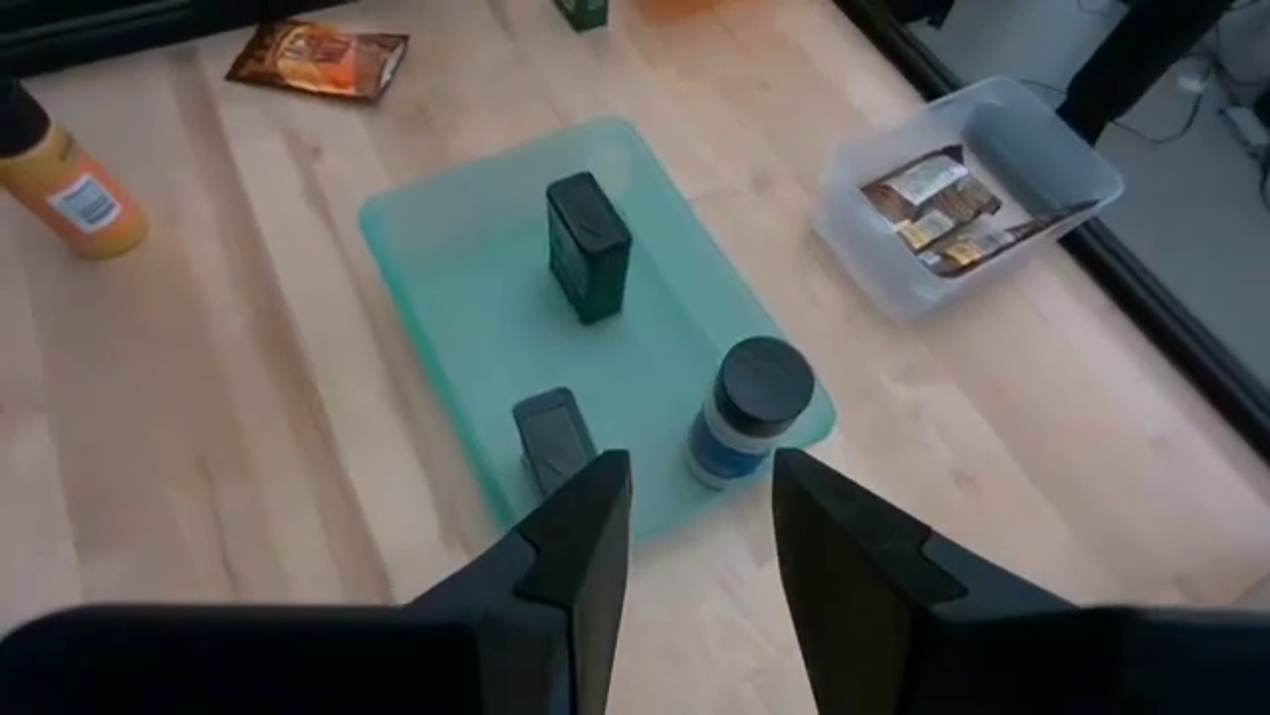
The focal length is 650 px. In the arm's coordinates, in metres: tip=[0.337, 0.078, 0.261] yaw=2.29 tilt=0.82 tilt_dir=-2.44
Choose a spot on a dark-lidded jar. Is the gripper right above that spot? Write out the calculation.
Dark-lidded jar: at (764, 380)
Going straight down, the gripper lands at: (648, 612)
Gap right in the image ≈ 0.051 m
Gap up in the image ≈ 0.093 m
Image right, in the arm's axes = (cos(yaw), sin(yaw)) = (cos(2.29), sin(2.29)) = (-0.659, 0.752)
Image up, in the arm's axes = (-sin(yaw), cos(yaw)) = (-0.752, -0.659)
Move = gap right × image right + gap up × image up = 0.051 × (-0.659, 0.752) + 0.093 × (-0.752, -0.659) = (-0.104, -0.023) m
New position = tip + move = (0.337, 0.078) + (-0.104, -0.023) = (0.233, 0.055) m
Distance to move = √((-0.104)² + (-0.023)²) = 0.107 m
Lined up (within 0.02 m)? 0.107 ≥ 0.02, so no
